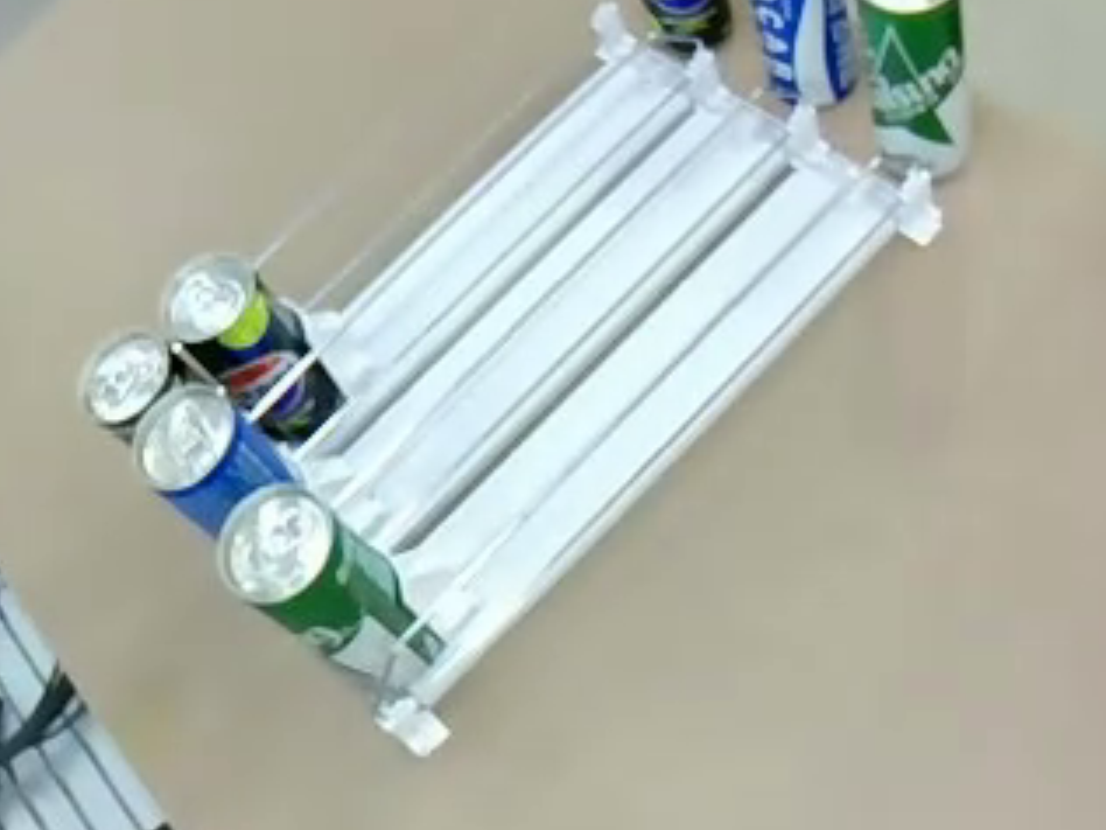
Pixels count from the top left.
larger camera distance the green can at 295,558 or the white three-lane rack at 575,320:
The white three-lane rack.
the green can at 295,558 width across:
47 millimetres.
